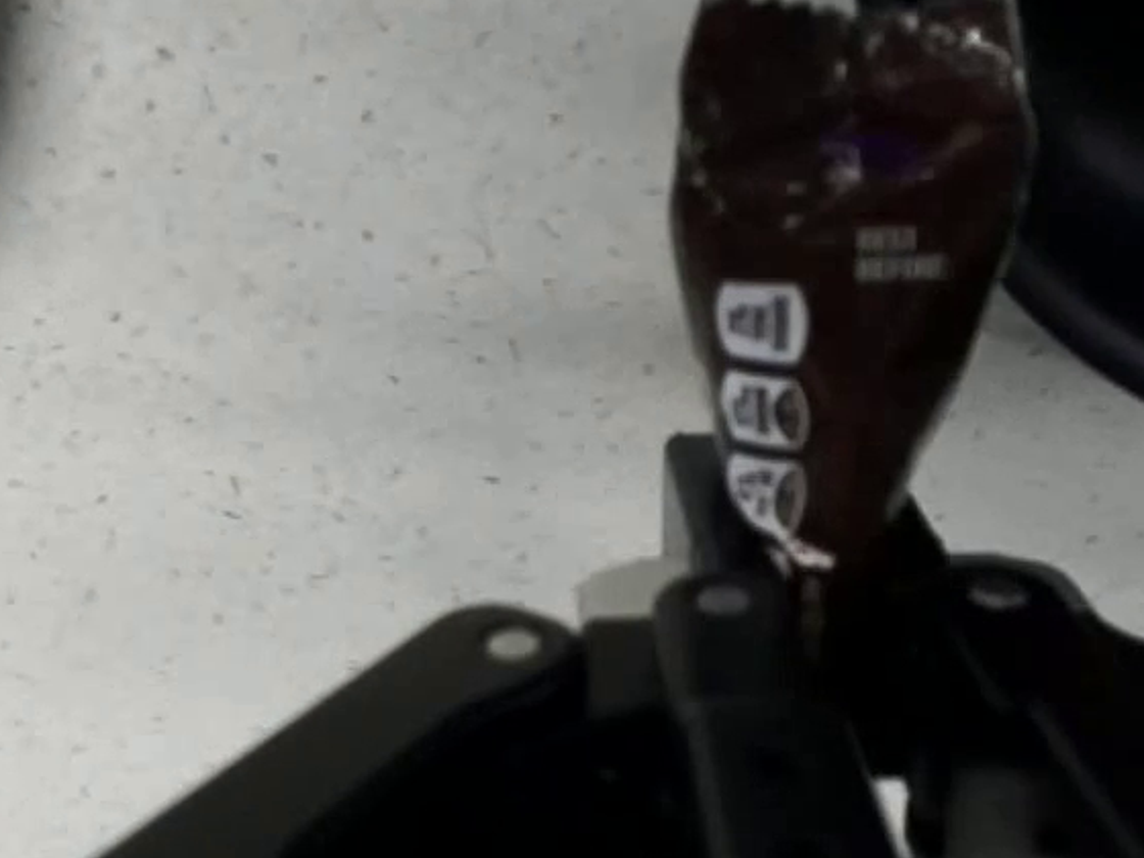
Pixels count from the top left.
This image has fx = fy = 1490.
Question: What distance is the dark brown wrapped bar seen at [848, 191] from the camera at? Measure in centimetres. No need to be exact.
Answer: Maybe 13 cm.

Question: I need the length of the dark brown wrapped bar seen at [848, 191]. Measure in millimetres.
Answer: I'd put the dark brown wrapped bar seen at [848, 191] at 50 mm.

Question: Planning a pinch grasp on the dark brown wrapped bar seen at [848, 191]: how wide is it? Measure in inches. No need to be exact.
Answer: I'd estimate 1 in.

